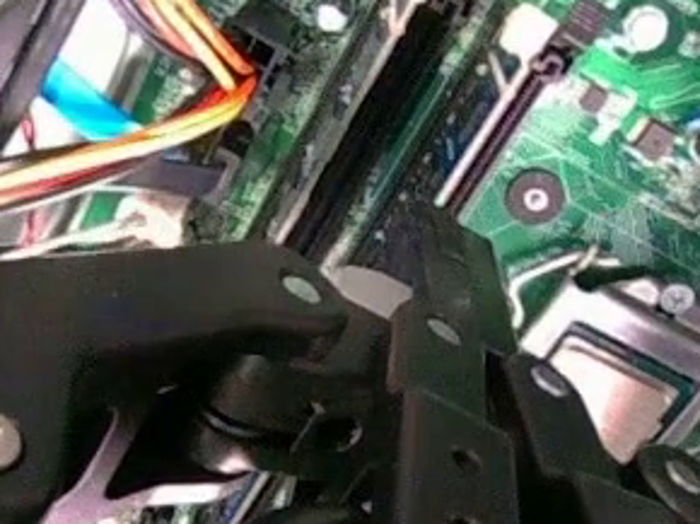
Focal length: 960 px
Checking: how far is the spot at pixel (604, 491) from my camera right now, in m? 0.102
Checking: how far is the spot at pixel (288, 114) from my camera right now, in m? 0.188
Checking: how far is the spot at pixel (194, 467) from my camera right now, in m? 0.111
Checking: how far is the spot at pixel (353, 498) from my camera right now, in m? 0.096
